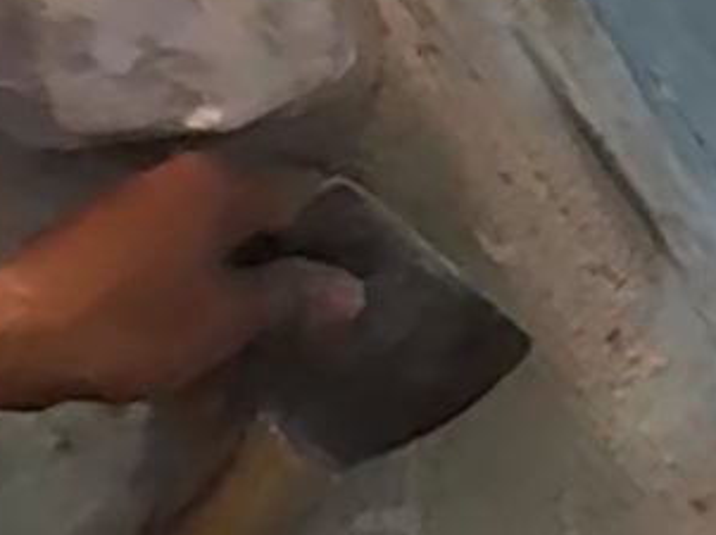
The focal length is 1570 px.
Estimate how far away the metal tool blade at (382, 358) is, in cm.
50.6
